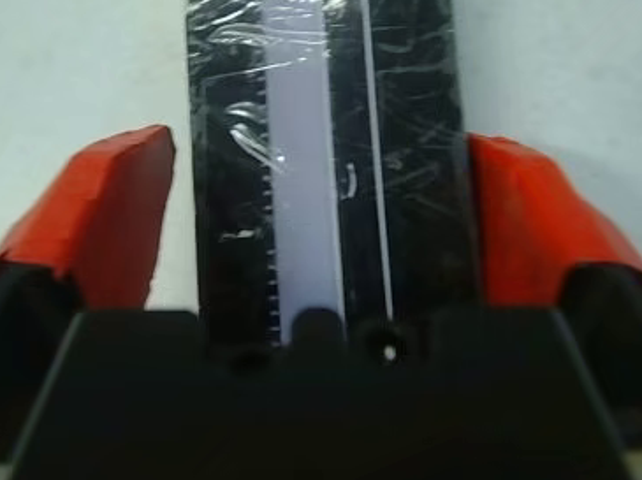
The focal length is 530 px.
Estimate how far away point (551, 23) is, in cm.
14.6
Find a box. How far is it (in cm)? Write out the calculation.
Pixel: (333, 185)
Edge pixels: (194, 135), (459, 105)
Span in pixels = sqrt((459 - 194)^2 + (135 - 105)^2) = 267 px
Actual span: about 5.7 cm
Distance from the camera = focal length * actual span / span in pixels = 530 * 5.7 / 267 = 11.3 cm
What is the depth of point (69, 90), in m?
0.174
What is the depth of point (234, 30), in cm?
11.7
